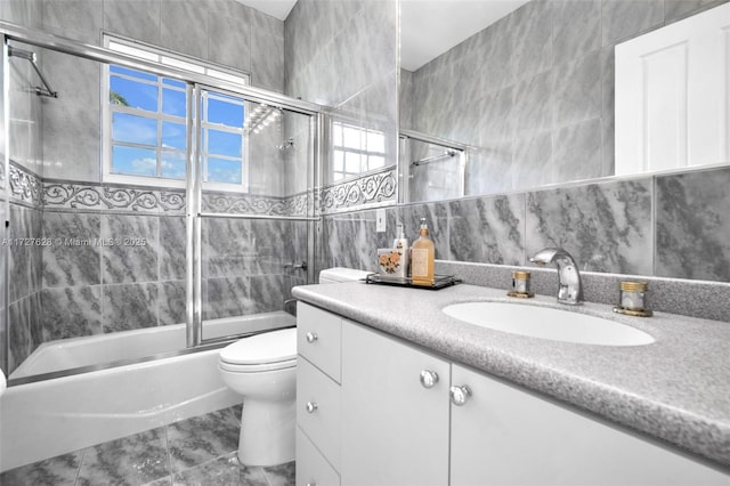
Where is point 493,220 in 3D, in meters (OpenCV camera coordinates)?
(0.46, -0.08, 1.17)

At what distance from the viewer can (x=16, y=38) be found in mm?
1499

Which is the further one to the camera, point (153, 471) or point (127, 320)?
point (127, 320)

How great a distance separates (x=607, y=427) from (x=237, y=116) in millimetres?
2343

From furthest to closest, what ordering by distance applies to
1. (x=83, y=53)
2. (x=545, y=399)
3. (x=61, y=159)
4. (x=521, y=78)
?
(x=61, y=159) > (x=83, y=53) > (x=521, y=78) > (x=545, y=399)

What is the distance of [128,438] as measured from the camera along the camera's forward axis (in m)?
1.60

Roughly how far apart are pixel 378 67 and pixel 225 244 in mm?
1415

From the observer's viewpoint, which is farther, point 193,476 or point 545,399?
point 193,476

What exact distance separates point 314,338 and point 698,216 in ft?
3.29

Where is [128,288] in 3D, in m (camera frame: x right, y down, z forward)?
(-1.66, 0.32, 2.28)

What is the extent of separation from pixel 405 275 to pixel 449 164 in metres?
0.49

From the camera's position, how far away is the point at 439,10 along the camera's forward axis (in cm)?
139

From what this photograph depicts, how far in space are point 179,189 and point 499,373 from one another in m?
2.63

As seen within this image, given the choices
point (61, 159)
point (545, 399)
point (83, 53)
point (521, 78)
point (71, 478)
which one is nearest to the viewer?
point (545, 399)

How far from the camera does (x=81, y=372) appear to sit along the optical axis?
1.55 meters

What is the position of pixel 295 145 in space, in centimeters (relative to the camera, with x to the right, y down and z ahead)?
(-50, -71, 237)

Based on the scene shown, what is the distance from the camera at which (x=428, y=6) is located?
1440 mm

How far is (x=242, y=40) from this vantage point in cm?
287

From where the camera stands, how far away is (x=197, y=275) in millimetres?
1979

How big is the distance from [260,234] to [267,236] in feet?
0.17

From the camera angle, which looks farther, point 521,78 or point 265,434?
point 265,434

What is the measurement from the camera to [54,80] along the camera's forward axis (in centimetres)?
202

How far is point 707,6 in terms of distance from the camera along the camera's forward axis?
2.35ft
